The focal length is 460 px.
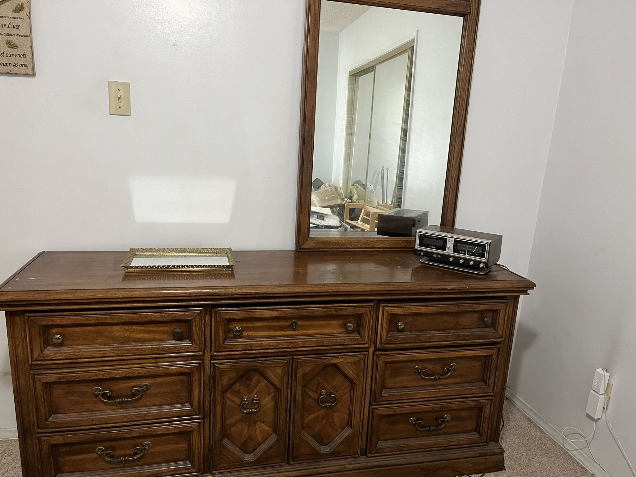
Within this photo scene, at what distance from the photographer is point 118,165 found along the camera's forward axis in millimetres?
1659

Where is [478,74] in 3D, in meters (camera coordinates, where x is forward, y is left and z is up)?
(1.90, -0.66, 0.68)

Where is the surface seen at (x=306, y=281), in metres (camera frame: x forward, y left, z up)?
(1.44, 0.03, -0.14)

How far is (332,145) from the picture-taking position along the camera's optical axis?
175 centimetres

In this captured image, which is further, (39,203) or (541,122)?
(541,122)

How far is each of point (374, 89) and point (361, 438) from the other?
4.18 feet

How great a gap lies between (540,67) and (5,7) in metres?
2.02

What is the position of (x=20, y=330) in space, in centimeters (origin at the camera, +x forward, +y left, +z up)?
(126, 82, -25)

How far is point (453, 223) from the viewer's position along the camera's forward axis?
1967 millimetres

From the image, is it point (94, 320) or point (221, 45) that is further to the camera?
point (221, 45)

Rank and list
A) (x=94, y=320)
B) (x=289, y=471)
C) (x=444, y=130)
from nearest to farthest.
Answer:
(x=94, y=320), (x=289, y=471), (x=444, y=130)

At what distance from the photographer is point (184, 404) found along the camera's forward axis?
1.44 meters

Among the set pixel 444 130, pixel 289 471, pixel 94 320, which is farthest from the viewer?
pixel 444 130

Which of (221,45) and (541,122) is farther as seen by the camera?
(541,122)

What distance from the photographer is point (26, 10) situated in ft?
4.89

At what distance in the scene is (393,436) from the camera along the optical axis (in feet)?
5.41

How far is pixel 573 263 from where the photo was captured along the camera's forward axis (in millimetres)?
1931

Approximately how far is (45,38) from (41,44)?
0.08 feet

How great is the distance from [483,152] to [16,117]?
1784mm

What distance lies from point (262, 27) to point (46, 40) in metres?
0.72

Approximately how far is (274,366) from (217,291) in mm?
322

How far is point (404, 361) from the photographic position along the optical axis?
62.1 inches

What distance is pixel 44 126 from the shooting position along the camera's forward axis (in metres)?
1.58
